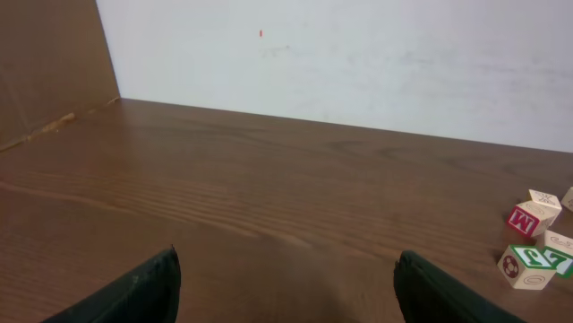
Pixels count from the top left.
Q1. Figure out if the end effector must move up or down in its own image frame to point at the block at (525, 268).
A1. down

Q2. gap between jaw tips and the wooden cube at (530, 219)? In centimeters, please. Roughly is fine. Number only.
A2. 38

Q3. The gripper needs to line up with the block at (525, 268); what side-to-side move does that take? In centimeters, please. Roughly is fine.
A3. 23 to the right

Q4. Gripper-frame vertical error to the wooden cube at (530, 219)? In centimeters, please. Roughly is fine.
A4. 14 down

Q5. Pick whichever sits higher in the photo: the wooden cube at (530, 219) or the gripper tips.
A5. the wooden cube at (530, 219)

